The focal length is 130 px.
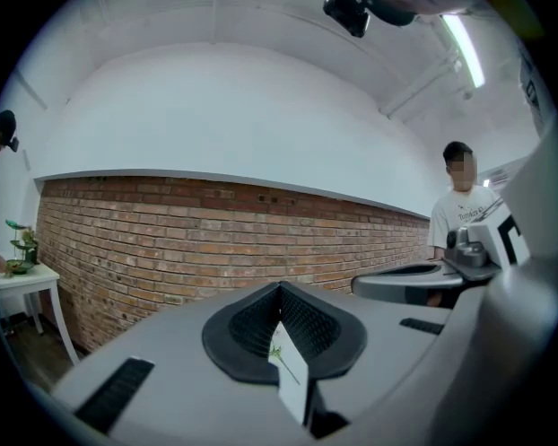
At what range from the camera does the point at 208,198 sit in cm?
67.3

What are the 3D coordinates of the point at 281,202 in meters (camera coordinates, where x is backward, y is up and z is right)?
(-0.790, 0.122, 0.013)

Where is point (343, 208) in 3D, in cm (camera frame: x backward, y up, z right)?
(-92.1, 10.3, 46.5)

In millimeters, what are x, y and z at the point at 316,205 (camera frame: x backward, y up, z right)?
(-856, 117, 242)

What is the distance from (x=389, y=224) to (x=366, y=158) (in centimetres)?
67.7

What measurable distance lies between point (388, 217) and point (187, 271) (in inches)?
64.22

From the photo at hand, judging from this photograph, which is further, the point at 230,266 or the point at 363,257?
the point at 363,257

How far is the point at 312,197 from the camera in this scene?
0.85m

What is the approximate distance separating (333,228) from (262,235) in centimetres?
47.9

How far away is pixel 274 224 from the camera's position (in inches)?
30.01

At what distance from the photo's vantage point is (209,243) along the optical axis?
64.9 centimetres

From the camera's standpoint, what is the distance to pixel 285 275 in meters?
0.74

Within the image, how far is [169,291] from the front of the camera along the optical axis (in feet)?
1.80

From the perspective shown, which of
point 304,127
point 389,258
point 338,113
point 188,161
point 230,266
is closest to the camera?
point 188,161

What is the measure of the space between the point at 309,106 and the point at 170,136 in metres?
0.92

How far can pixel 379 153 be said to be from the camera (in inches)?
38.38

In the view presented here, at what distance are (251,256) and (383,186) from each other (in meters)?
1.12

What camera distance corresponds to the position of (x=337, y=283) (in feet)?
2.73

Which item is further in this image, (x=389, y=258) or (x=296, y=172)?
(x=389, y=258)

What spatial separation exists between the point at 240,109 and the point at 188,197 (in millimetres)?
589

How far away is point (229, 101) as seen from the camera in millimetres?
612

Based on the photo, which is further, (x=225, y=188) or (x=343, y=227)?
(x=343, y=227)

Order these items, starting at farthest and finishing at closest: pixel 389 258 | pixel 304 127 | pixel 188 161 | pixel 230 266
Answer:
pixel 389 258 → pixel 304 127 → pixel 230 266 → pixel 188 161
